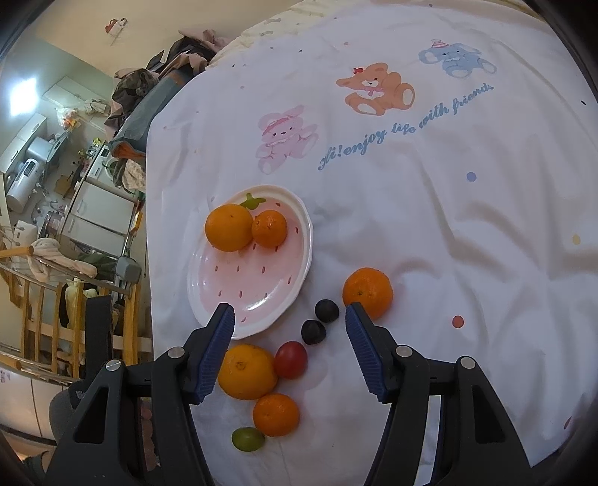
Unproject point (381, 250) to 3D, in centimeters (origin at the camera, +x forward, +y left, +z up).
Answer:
(20.0, -8.4, -0.2)

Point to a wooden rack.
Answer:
[25,314]

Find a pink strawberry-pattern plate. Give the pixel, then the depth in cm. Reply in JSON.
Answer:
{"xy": [299, 269], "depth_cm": 23.5}

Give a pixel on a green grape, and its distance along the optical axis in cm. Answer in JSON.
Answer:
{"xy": [247, 439], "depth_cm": 17.1}

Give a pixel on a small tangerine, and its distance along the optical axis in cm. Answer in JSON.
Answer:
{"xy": [269, 229], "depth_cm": 25.7}

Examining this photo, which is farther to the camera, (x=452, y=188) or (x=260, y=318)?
(x=260, y=318)

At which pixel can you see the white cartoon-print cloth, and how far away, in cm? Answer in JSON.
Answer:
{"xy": [411, 168], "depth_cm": 20.3}

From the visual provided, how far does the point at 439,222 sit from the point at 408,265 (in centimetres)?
5.0

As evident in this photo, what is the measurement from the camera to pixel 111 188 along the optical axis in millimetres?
2016

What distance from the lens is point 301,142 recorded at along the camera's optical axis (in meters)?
0.31

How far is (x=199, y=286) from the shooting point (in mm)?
306

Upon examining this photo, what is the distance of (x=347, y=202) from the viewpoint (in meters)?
0.23

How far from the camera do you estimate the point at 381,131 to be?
9.24 inches

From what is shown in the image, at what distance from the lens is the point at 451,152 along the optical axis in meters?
0.18

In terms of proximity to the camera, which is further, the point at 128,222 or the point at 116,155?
the point at 128,222

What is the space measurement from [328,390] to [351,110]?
0.33m

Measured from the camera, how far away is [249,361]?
0.20m

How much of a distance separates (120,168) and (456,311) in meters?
1.09

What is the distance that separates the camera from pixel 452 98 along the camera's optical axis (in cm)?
18.3

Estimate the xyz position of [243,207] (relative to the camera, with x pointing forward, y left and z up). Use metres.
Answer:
(0.296, 0.061, 0.054)

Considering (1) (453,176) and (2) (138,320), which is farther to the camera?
(2) (138,320)

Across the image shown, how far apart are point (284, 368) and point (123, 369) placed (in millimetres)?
160
